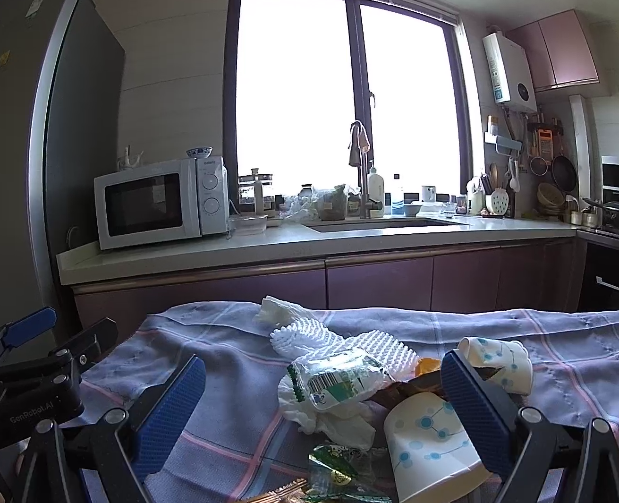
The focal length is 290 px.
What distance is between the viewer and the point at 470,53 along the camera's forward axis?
134.5 cm

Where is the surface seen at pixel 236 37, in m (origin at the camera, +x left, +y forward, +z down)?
(0.388, 1.179, -1.130)

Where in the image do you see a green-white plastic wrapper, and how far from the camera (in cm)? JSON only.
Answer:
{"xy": [339, 383], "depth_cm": 20.4}

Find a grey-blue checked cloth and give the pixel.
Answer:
(603, 374)

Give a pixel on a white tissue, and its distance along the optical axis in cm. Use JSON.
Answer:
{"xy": [273, 310], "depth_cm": 39.4}

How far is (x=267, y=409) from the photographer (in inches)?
9.82

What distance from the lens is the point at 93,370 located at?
0.293m

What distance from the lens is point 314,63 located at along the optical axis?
1.315 metres

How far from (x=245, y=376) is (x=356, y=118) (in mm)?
1424

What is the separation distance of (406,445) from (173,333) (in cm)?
35.2

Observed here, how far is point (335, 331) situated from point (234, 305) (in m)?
0.189

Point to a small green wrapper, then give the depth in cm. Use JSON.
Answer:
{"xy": [339, 473], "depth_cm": 14.5}

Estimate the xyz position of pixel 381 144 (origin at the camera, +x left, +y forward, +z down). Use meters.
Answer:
(-0.384, 1.477, -0.588)

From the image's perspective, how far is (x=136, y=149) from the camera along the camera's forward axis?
42.31 inches

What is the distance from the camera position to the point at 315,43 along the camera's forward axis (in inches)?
50.87

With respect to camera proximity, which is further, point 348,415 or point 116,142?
point 116,142

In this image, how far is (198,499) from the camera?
0.460ft

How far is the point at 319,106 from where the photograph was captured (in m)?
1.363

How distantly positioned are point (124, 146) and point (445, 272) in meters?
1.395

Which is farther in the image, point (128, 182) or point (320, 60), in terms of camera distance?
point (320, 60)

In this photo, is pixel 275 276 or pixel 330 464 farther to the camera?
pixel 275 276
